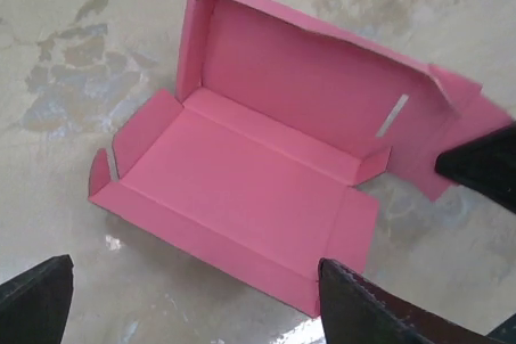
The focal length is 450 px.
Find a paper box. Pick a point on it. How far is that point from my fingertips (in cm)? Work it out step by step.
Where the fingertips would meet: at (193, 268), depth ≈ 14.8 cm
Paper box: at (291, 111), depth ≈ 28.0 cm
Forward = object depth − fingertip depth = 28.0 − 14.8 = 13.2 cm
Right of the fingertips ≈ 5.4 cm
Down from the fingertips ≈ -7.7 cm
Total distance = √(forward² + right² + down²) = √(13.2² + 5.4² + (-7.7)²) = 16.2 cm
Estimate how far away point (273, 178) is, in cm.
26.2
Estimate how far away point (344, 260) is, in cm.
23.5
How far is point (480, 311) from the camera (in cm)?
29.8
